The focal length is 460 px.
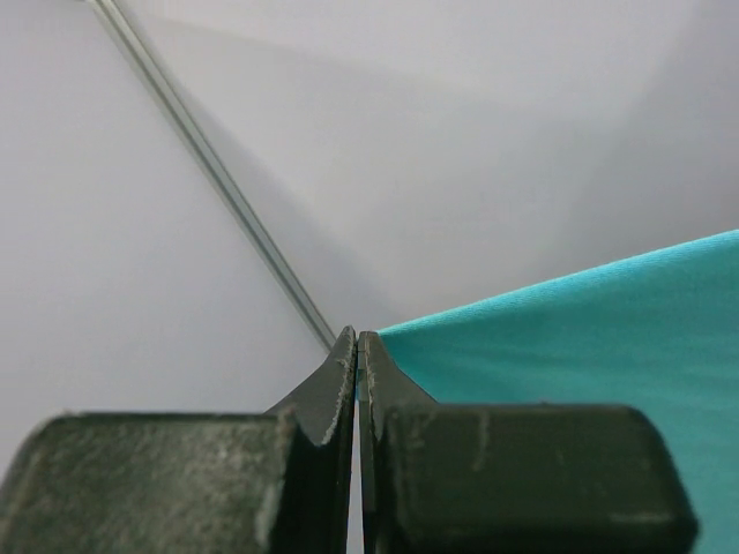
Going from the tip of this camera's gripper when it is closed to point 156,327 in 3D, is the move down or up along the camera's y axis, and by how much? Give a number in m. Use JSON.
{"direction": "down", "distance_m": 0.054}

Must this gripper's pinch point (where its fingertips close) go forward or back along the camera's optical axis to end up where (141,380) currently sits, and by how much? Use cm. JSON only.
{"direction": "forward", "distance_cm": 51.0}

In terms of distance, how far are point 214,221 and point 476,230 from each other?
472 millimetres

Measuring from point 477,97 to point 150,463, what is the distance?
2.596ft

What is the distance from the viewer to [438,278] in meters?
0.894

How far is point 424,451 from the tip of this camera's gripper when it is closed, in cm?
11.7

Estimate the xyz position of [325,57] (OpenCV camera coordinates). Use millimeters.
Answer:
(-72, -354, 717)

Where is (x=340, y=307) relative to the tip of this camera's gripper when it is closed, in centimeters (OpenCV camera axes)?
(-5.9, 3.9, 78.5)

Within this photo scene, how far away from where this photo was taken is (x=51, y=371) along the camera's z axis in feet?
1.915

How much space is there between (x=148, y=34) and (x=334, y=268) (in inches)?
19.58

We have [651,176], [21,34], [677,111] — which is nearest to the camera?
[21,34]

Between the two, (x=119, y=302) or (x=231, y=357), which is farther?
(x=231, y=357)

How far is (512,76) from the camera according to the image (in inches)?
28.27

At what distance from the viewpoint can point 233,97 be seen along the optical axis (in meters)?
0.751

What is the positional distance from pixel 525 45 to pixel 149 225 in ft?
2.122

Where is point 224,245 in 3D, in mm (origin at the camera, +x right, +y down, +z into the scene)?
(-256, -60, 794)

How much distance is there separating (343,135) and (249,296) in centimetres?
32.7

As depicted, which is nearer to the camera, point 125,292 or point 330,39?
point 125,292

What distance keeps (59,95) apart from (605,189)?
2.879 feet

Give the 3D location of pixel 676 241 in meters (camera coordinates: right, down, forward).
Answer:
(0.574, -0.071, 0.844)

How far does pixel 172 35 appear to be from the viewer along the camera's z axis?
71.1cm

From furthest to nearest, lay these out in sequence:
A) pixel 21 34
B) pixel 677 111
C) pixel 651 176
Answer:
1. pixel 651 176
2. pixel 677 111
3. pixel 21 34

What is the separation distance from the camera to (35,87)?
0.612 metres

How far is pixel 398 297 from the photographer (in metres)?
0.917

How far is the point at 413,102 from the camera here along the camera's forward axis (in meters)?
0.742

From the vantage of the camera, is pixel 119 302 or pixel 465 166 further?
pixel 465 166

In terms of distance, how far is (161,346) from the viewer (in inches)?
27.01
